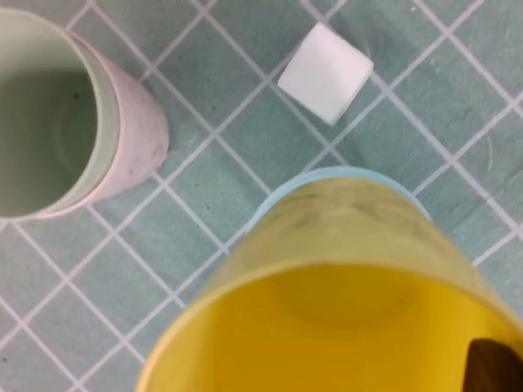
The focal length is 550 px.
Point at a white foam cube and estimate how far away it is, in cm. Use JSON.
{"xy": [326, 73], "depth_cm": 28.6}
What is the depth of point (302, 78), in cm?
28.8
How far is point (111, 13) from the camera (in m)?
0.33
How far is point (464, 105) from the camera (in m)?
0.32
